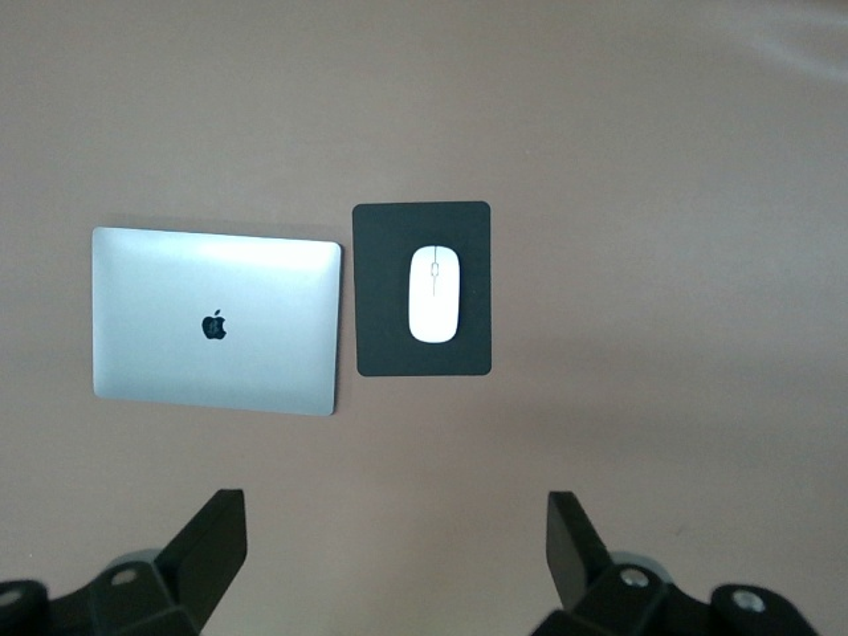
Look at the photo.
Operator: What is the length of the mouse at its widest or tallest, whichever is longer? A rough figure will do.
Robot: 5 inches
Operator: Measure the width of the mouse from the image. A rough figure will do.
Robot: 2 inches
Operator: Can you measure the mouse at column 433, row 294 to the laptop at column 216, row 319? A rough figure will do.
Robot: 10 inches
